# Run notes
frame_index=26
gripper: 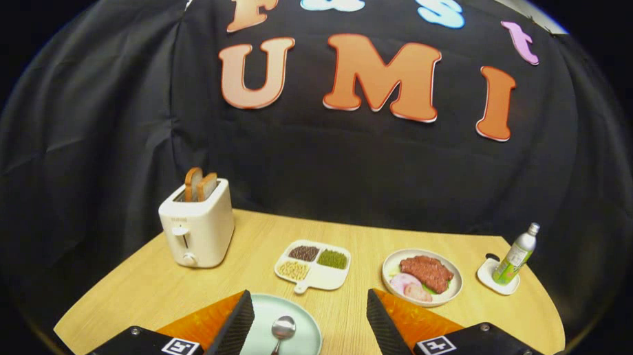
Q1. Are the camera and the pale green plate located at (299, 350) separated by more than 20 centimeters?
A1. Yes

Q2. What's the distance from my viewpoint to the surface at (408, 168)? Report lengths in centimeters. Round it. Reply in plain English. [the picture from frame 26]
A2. The camera is 69 centimeters from the surface at (408, 168).

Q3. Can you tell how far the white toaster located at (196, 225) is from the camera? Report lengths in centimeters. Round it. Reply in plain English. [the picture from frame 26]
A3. Somewhere near 39 centimeters.

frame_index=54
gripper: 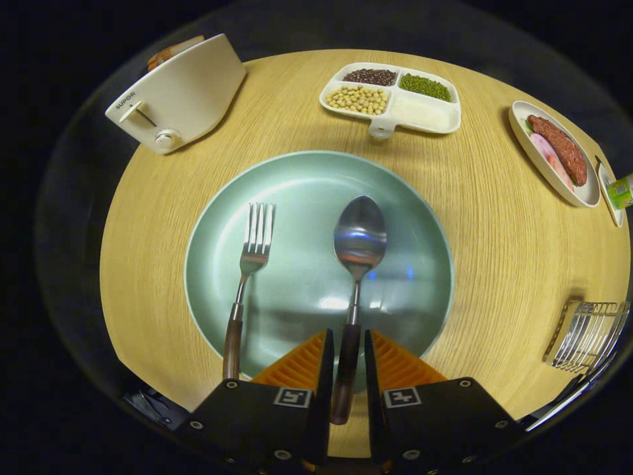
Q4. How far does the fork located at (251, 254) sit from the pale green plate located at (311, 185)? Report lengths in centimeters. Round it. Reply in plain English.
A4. approx 9 centimeters

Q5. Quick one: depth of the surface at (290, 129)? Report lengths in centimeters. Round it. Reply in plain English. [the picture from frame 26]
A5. It's roughly 74 centimeters from the lens.

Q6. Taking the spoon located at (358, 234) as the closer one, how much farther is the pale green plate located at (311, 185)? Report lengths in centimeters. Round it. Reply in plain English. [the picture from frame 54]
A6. I'd say 3 centimeters.

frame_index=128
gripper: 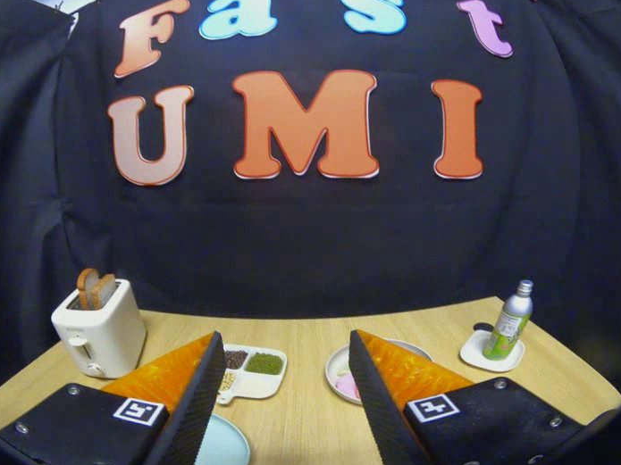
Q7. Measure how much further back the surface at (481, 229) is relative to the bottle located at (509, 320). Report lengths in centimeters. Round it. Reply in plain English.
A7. About 32 centimeters further away.

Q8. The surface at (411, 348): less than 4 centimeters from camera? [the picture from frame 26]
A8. No

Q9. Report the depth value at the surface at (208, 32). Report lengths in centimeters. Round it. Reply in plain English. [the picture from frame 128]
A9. Approximately 59 centimeters.

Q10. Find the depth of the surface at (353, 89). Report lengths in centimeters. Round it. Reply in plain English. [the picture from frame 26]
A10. Looks like 65 centimeters.

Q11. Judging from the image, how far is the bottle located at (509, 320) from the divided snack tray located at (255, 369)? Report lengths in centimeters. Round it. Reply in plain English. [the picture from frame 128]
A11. About 49 centimeters, straight-line.

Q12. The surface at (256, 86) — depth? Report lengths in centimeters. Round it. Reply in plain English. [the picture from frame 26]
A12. It's roughly 70 centimeters from the lens.

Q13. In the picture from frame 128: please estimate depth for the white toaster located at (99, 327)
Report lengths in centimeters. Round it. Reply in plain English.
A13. I'd estimate 37 centimeters.

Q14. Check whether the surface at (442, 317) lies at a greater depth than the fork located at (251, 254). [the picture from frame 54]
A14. No

